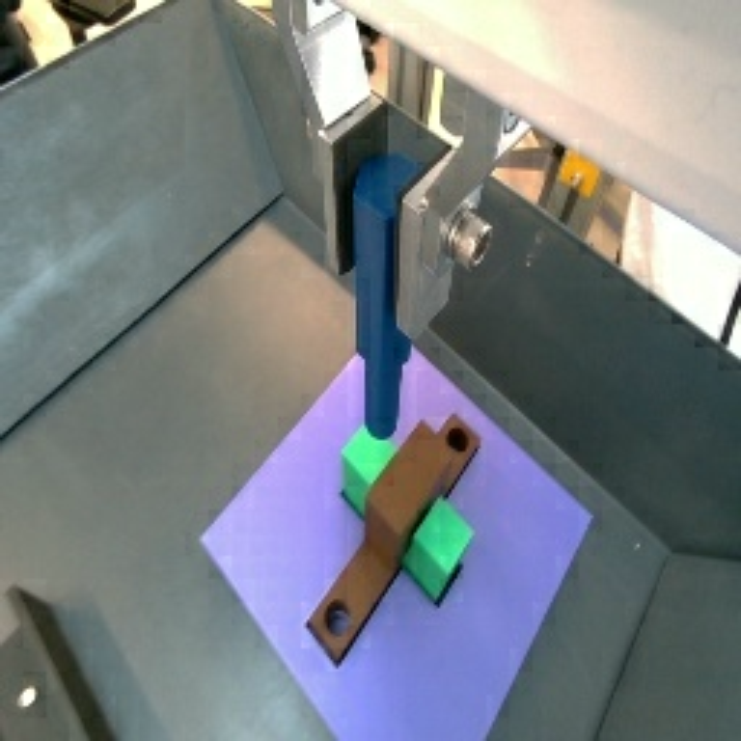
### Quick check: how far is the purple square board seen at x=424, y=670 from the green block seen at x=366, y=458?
about 12.2 cm

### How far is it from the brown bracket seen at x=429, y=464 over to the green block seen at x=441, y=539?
about 4.1 cm

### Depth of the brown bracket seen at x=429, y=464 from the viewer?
about 30.5 cm

